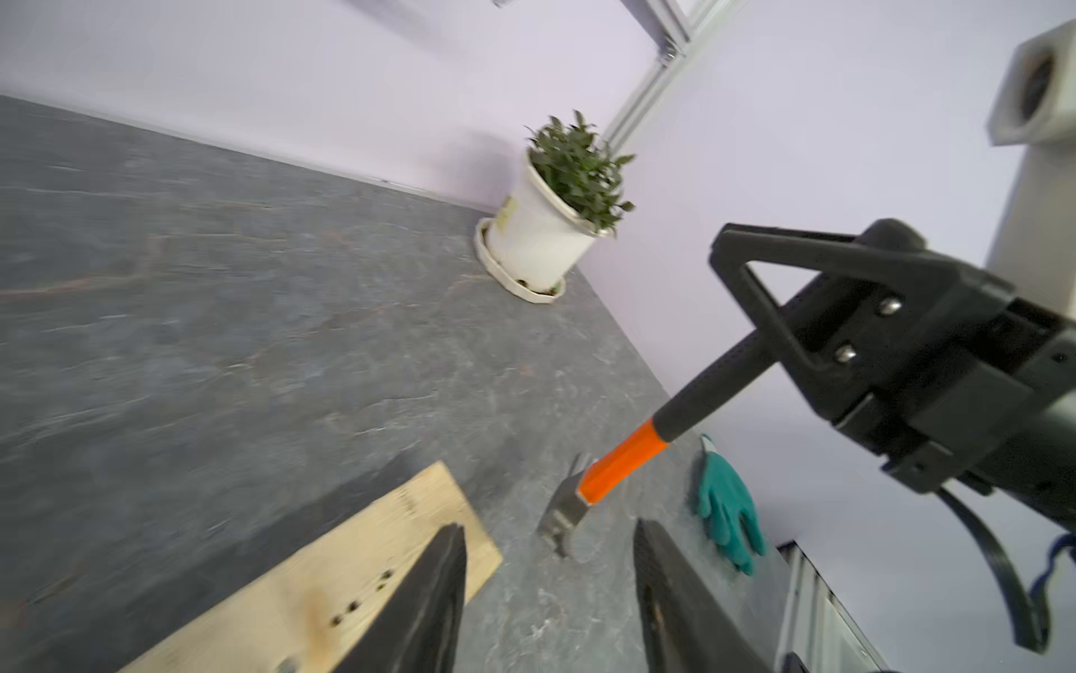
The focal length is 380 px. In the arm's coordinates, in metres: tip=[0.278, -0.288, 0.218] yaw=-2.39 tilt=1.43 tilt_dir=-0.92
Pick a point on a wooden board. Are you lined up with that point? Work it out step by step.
Wooden board: pixel (270, 622)
Spot straight below the gripper: below the image
Gap right in the image ≈ -0.040 m
Gap up in the image ≈ 0.018 m
Image right, in the arm's axes = (cos(yaw), sin(yaw)) = (cos(-2.39), sin(-2.39)) = (-0.731, -0.683)
Image up, in the arm's axes = (-sin(yaw), cos(yaw)) = (0.683, -0.731)
Move = gap right * image right + gap up * image up = -0.040 * (-0.731, -0.683) + 0.018 * (0.683, -0.731) = (0.042, 0.014) m
New position = tip + move = (0.278, -0.288) + (0.042, 0.014) = (0.320, -0.274) m
Length of the move = sqrt(0.042^2 + 0.014^2) = 0.044 m
Lined up (within 0.02 m)? 0.044 >= 0.02, so no
